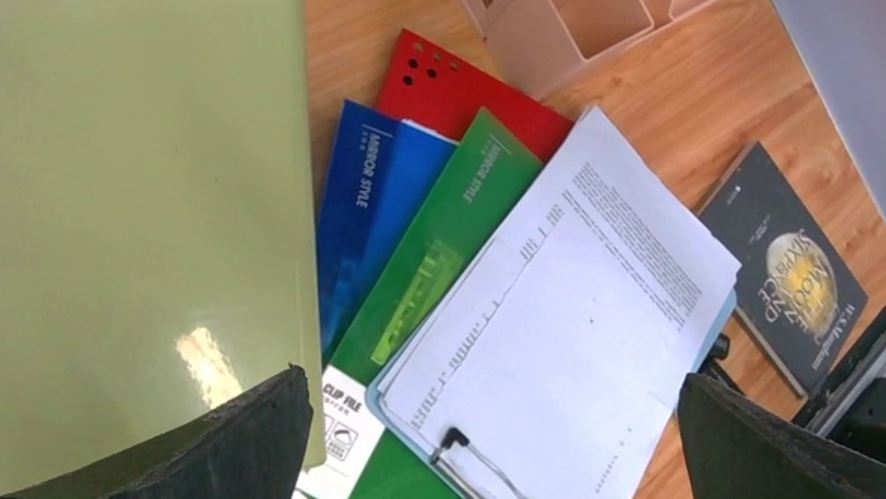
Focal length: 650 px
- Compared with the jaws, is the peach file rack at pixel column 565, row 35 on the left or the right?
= right
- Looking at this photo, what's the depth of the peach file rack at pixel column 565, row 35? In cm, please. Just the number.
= 46.2
